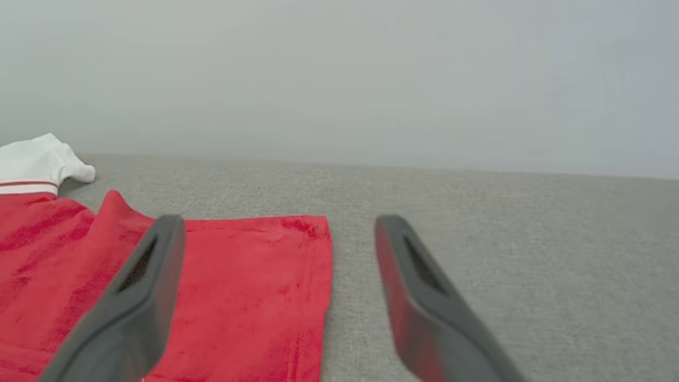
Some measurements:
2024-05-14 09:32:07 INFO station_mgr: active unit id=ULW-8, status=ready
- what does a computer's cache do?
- It keeps frequently used data close at hand so it can be accessed faster.
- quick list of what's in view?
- red cloth, white cloth, grey surface, pale wall, two gripper fingers
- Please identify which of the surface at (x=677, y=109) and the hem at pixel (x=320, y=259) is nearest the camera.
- Looks like the hem at pixel (x=320, y=259).
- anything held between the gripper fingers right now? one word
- Nothing
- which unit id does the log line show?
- ULW-8
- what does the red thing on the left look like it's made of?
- It looks like a soft, plush fabric.
